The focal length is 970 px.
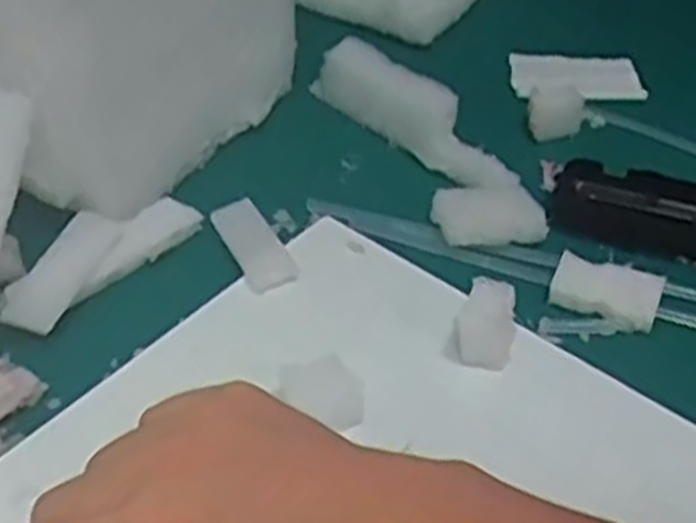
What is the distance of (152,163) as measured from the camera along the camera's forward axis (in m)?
0.600

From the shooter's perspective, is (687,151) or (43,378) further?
(687,151)

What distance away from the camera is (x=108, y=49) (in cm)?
53.9

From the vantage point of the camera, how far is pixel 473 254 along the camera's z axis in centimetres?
58.3

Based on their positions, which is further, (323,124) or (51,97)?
(323,124)

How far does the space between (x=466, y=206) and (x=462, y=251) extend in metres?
0.031

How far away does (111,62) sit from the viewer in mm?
545

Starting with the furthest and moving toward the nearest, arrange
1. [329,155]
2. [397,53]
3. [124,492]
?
1. [397,53]
2. [329,155]
3. [124,492]

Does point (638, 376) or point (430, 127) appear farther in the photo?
point (430, 127)

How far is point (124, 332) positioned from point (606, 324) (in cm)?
26.8

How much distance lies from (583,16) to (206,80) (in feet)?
1.671

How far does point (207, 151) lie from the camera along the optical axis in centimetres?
64.8

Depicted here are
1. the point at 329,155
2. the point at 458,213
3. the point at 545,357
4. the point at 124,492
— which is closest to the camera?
the point at 124,492

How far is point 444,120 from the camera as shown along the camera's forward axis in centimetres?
63.0

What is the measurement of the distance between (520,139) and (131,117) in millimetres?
281

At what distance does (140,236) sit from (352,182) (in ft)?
0.468

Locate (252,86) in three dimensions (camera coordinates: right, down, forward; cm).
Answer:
(-6.4, -11.7, 65.5)

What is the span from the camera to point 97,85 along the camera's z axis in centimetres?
54.2

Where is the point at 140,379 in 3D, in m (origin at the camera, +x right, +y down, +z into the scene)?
(-0.108, 0.061, 0.513)

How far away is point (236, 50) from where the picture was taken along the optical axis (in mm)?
629

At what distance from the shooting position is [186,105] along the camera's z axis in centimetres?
61.3

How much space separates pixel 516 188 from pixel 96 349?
0.889 ft

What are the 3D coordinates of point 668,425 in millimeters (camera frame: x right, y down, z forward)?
(162, 83, 486)
